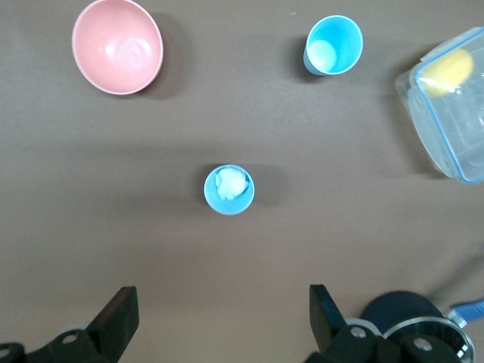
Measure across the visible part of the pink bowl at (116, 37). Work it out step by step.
Physical span ≈ 13.1 cm
Edge pixels: (72, 47), (162, 47)
Span in pixels = 162 − 72 = 90 px
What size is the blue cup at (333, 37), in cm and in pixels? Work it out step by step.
Physical span ≈ 8.4 cm
Edge pixels: (333, 15), (333, 74)
Span in pixels = 74 − 15 = 59 px
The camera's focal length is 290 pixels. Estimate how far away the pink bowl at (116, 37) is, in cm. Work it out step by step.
Distance from the camera = focal length × physical span / span in pixels = 290 × 13.1 / 90 = 42.2 cm
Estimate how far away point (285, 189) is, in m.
0.523
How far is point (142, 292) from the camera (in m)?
0.573
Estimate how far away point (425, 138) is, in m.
0.445
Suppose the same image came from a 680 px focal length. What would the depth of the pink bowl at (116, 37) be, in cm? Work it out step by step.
Distance from the camera = focal length × physical span / span in pixels = 680 × 13.1 / 90 = 99.0 cm
